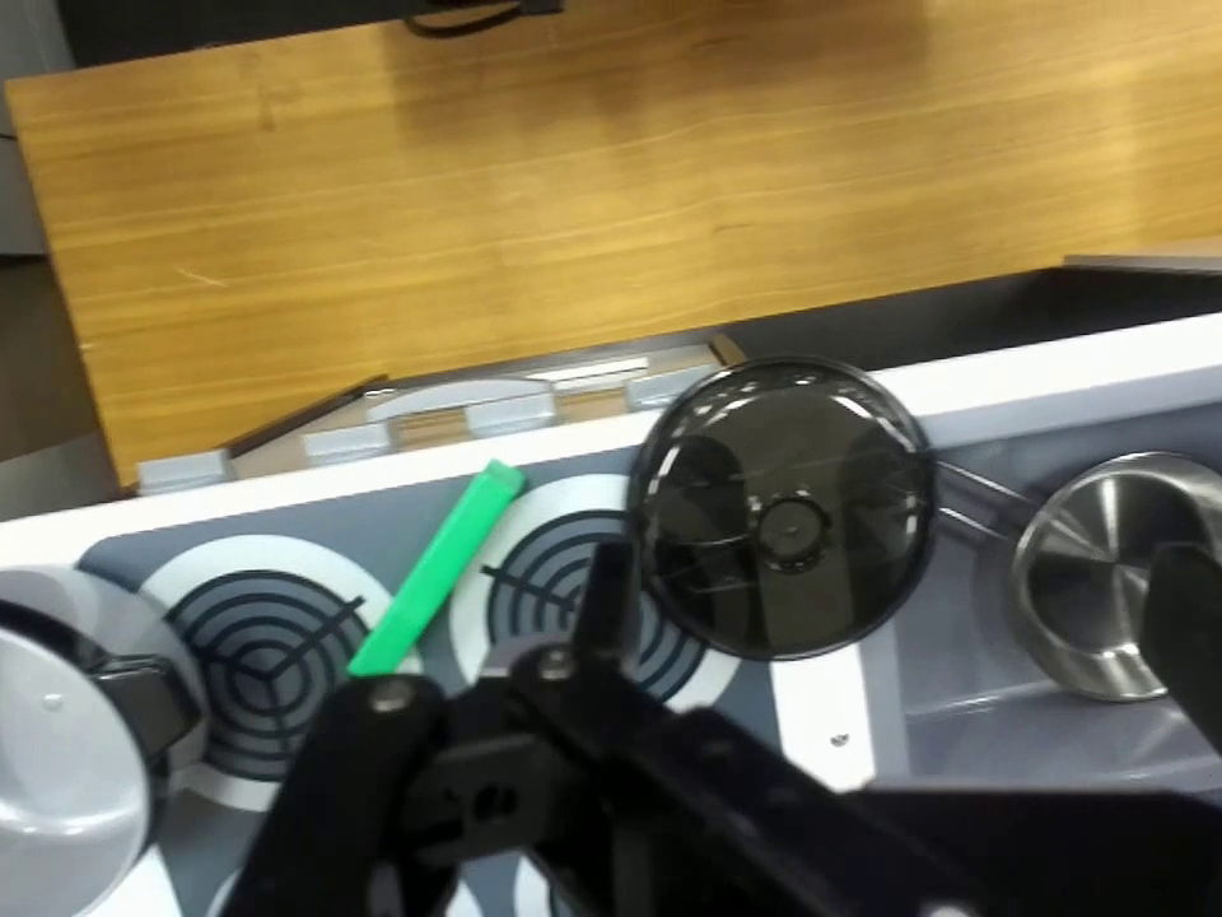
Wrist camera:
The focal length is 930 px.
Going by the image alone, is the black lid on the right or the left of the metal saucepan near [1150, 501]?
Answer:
left
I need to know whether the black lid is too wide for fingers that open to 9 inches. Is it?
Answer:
no
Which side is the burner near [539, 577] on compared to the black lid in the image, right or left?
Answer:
left
